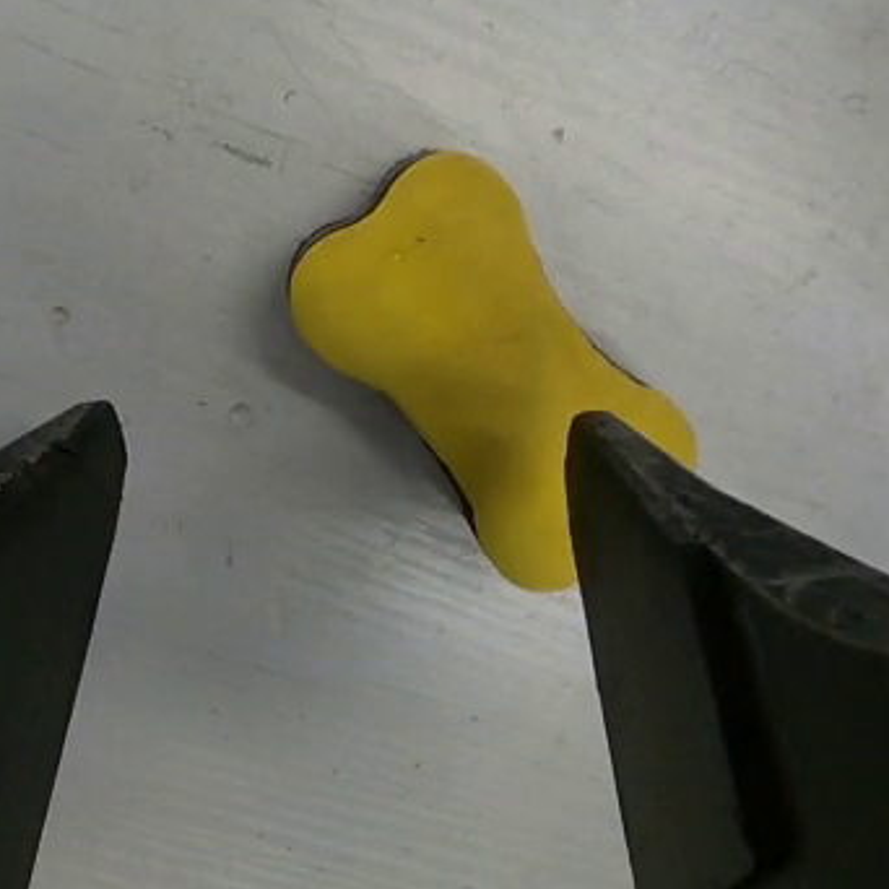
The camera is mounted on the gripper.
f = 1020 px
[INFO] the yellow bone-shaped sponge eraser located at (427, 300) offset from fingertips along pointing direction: 2.3 cm
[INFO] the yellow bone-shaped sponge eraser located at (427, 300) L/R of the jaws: right
